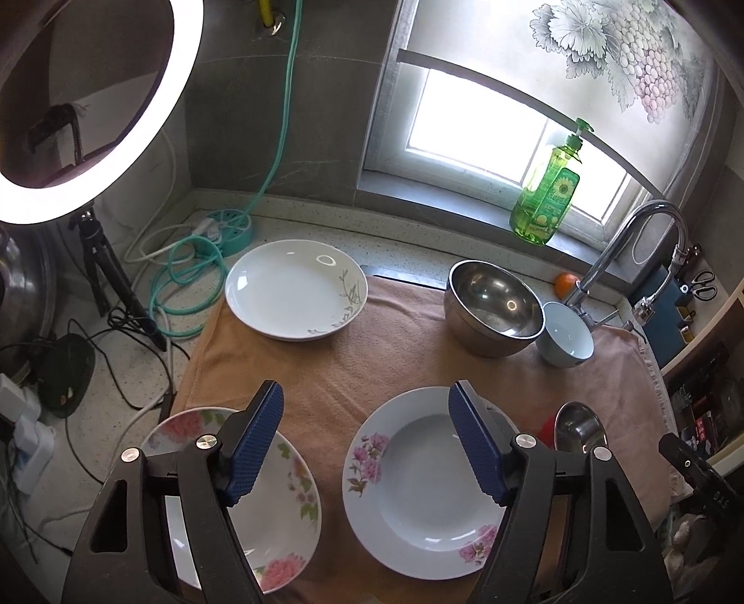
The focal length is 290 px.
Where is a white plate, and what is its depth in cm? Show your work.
Location: (295, 290)
Opposite edges: (225, 290), (367, 290)
Span in pixels = 367 - 225 = 142 px
Real span ≈ 17.9 cm
Distance from the camera = focal length · real span / span in pixels = 290 · 17.9 / 142 = 36.6 cm
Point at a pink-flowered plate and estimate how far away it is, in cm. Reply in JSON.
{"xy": [417, 506], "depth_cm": 22.2}
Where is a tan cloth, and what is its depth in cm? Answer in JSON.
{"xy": [399, 347], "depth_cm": 34.5}
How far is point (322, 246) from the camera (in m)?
0.408
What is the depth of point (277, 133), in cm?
41.6
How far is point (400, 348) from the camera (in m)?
0.344
